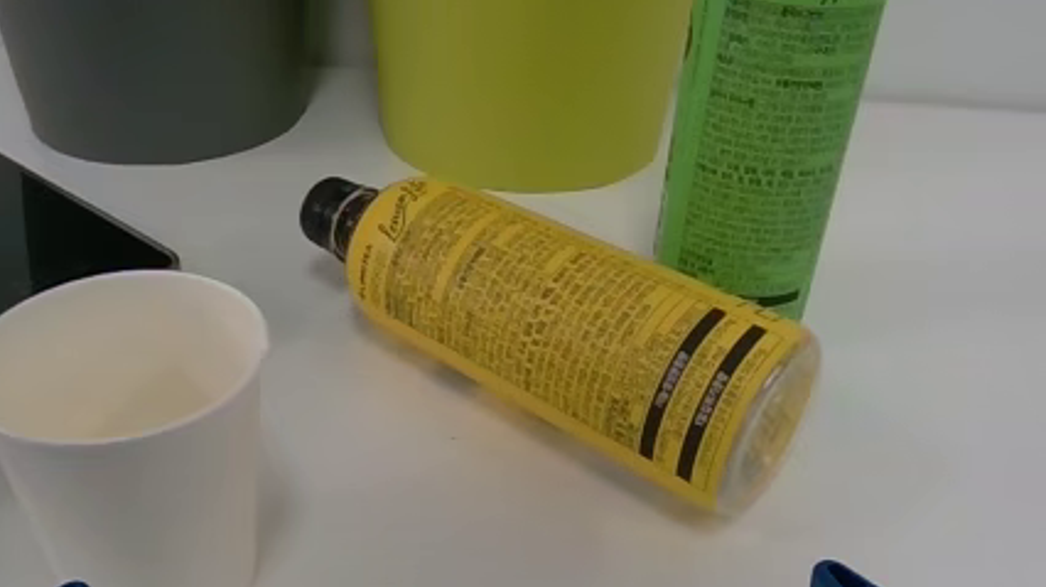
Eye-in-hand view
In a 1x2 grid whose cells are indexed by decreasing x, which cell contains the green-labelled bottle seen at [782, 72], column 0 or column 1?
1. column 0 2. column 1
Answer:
1
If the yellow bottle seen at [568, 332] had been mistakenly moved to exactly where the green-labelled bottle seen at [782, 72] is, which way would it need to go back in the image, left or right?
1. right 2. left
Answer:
2
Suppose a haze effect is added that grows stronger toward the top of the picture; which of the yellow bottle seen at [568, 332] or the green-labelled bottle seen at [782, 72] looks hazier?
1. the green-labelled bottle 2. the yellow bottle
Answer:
1
